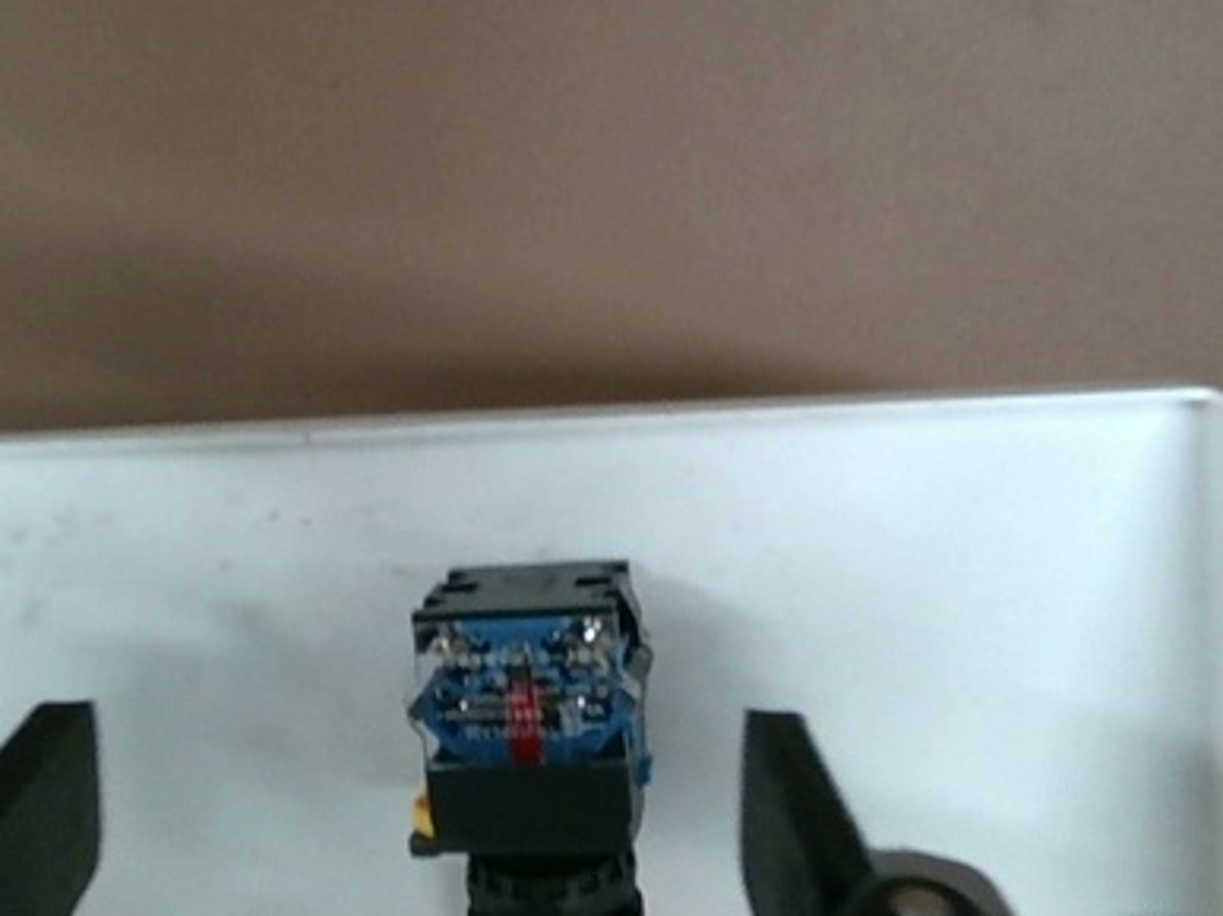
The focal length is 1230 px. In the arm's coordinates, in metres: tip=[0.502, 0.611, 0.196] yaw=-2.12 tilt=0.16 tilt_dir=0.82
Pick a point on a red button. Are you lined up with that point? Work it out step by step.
Red button: pixel (529, 753)
Where the gripper would land: (469, 660)
Offset right in the picture: about 0.010 m
Offset up in the picture: about -0.014 m
Picture right, in the arm's axes = (cos(yaw), sin(yaw)) = (cos(-2.12), sin(-2.12)) = (-0.522, -0.853)
Picture up, in the arm's axes = (-sin(yaw), cos(yaw)) = (0.853, -0.522)
Move = offset right * picture right + offset up * picture up = 0.010 * (-0.522, -0.853) + (-0.014) * (0.853, -0.522) = (-0.017, -0.001) m
New position = tip + move = (0.502, 0.611) + (-0.017, -0.001) = (0.485, 0.610) m
Length of the move = sqrt((-0.017)^2 + (-0.001)^2) = 0.017 m
Lined up (within 0.02 m)? 0.017 < 0.02, so yes
